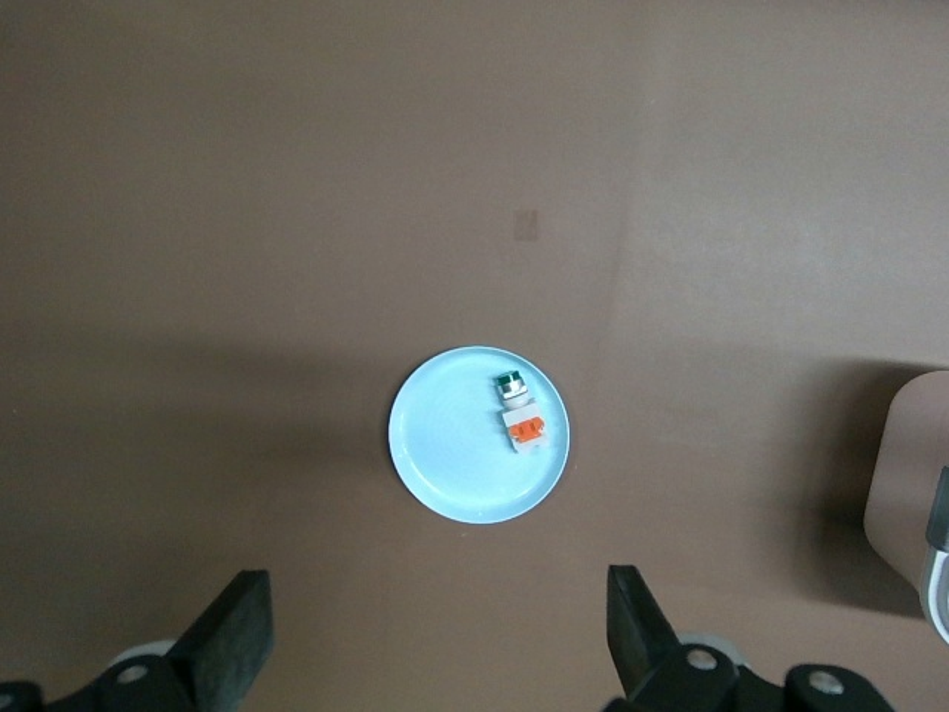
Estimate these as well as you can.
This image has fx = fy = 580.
### What forward distance along the gripper's pointing direction separates the fingertips from the light blue plate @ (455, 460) (cm)? Number only.
43.0

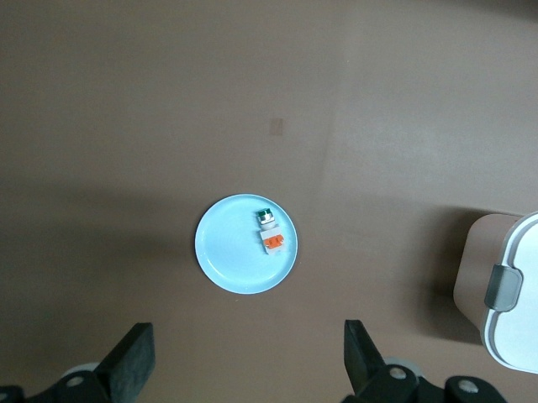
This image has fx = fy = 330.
### What forward distance along the gripper's pointing direction separates the fingertips from the light blue plate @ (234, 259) (cm)? Number only.
43.1

